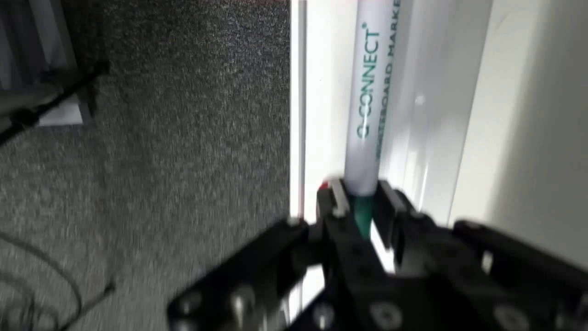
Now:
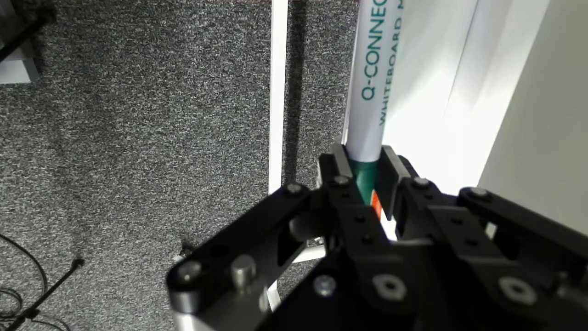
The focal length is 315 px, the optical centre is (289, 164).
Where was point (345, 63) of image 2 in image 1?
hidden
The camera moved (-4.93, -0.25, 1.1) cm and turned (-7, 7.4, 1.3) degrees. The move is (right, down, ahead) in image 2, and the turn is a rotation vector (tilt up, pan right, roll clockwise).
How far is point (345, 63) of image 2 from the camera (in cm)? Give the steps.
Same point in image 1: hidden, so can't triangulate
Estimated depth: about 87.5 cm
